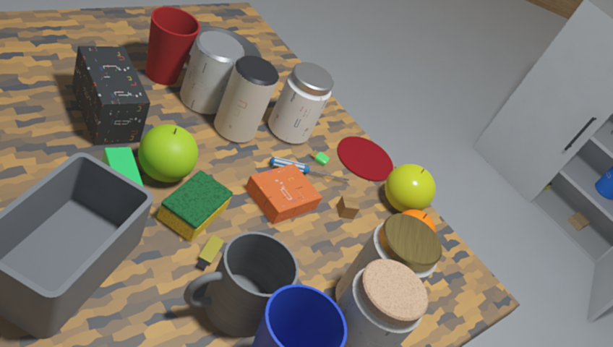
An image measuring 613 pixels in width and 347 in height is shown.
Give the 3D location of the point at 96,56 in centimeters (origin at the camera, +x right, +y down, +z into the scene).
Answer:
(-28.6, -15.9, 83.5)

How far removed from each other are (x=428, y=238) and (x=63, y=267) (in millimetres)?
417

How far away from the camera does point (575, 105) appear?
215.0cm

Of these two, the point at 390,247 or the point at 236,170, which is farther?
the point at 236,170

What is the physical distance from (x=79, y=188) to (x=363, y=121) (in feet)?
5.540

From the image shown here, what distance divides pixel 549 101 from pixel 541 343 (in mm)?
872

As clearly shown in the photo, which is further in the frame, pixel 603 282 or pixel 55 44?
pixel 603 282

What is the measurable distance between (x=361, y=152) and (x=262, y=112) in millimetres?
208

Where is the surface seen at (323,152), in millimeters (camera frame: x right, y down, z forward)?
(28, -34, 998)

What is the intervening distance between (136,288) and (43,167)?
0.680 feet

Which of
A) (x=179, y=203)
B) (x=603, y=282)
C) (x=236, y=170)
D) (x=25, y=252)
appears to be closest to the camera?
(x=25, y=252)

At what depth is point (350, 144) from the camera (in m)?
1.034

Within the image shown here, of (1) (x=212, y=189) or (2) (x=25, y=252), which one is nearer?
(2) (x=25, y=252)

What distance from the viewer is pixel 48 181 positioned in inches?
26.01

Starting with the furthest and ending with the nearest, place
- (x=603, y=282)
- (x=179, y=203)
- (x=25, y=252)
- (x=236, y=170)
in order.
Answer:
(x=603, y=282)
(x=236, y=170)
(x=179, y=203)
(x=25, y=252)

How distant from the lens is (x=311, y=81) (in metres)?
0.914

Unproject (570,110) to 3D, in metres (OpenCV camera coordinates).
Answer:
(0.936, -0.224, 2.167)

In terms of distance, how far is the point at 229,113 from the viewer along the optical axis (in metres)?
0.898

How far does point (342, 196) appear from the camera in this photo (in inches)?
35.62

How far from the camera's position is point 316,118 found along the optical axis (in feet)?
3.139

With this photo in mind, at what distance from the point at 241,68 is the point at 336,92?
1568mm

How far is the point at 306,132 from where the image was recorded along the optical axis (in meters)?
0.968

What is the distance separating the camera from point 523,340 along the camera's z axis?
1840 millimetres
